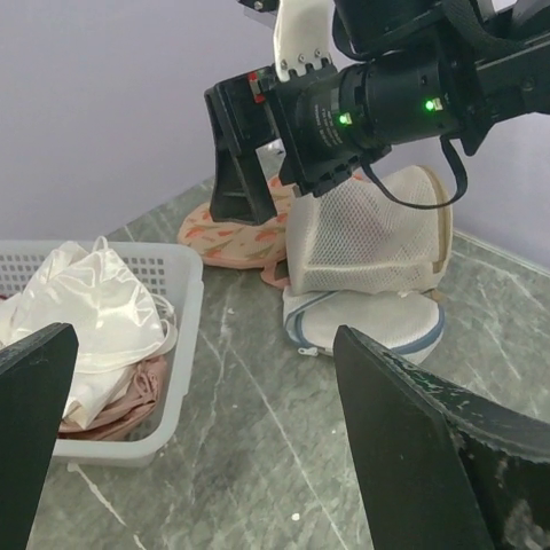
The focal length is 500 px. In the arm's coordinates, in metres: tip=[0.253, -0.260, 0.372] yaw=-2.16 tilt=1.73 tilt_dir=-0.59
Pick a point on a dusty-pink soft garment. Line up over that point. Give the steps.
Dusty-pink soft garment: at (128, 411)
Going straight down, the gripper lands: below the image
Gap right in the image: about -0.106 m
Gap up in the image: about 0.180 m
Image right, in the arm's axes = (cos(yaw), sin(yaw)) = (cos(-2.16), sin(-2.16)) = (-0.556, -0.831)
Image up, in the arm's axes = (-sin(yaw), cos(yaw)) = (0.831, -0.556)
Move = gap right * image right + gap up * image up = -0.106 * (-0.556, -0.831) + 0.180 * (0.831, -0.556) = (0.209, -0.012) m
Goal = tip + move = (0.253, -0.260) + (0.209, -0.012) = (0.462, -0.272) m
Length of the move = sqrt(0.209^2 + (-0.012)^2) = 0.209 m
Lined up before the move (within 0.02 m)? 0.209 >= 0.02, so no
